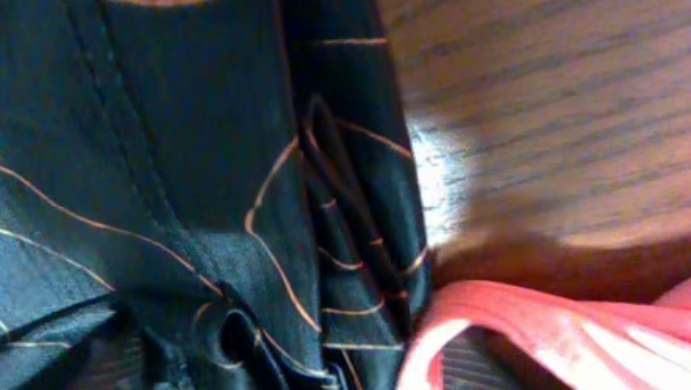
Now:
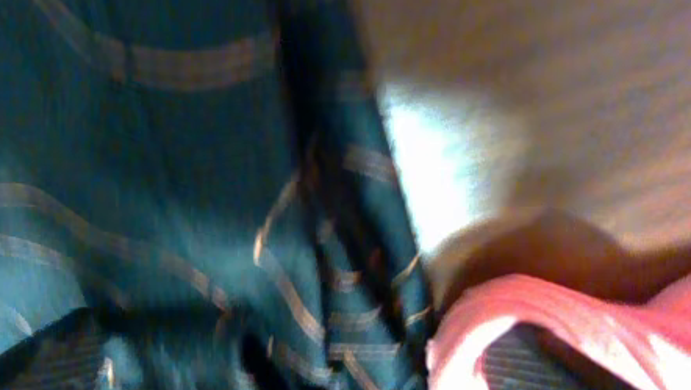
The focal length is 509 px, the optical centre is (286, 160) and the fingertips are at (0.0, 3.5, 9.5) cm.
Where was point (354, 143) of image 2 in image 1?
[365, 114]
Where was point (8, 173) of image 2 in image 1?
out of view
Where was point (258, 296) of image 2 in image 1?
[246, 284]
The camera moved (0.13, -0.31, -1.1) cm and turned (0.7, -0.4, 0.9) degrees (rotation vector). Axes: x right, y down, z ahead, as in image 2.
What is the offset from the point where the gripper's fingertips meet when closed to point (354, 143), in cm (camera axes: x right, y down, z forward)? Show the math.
In image 1: (365, 114)
Lens distortion: small
Corrected for the turn = (365, 114) rotated by (-0.7, 0.4, -0.9) degrees = (368, 119)
Disparity in y = 119 - 143 = -24 px
Pixels from centre = 119 - 160 = -41 px
Depth = (focal length * move down - pixels from centre * move ahead) / disparity = (509 * (-0.31) - (-41) * (-1.1)) / (-24) = (-157.79 - 45.1) / (-24) = -202.89 / (-24) = 8.5 cm
Right of the camera = (x - centre x) * depth / focal length = (354 - 286) * 8.5 / 509 = 1.1 cm
Down from the camera = (y - centre y) * depth / focal length = (143 - 160) * 8.5 / 509 = -0.3 cm
Offset = (right, down, depth) - fingertips = (1.1, -0.3, 8.5) - (0.0, 3.5, 9.5) = (1.1, -3.8, -1.0) cm
Between the fingers? no
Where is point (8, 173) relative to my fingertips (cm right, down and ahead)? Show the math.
In image 1: out of view, so can't triangulate
Estimated depth: about 7.9 cm
Right of the camera = (x - centre x) * depth / focal length = (8 - 286) * 7.9 / 509 = -4.3 cm
Down from the camera = (y - centre y) * depth / focal length = (173 - 160) * 7.9 / 509 = 0.2 cm
Offset = (right, down, depth) - fingertips = (-4.3, 0.2, 7.9) - (0.0, 3.5, 9.5) = (-4.3, -3.3, -1.6) cm
Between the fingers? no
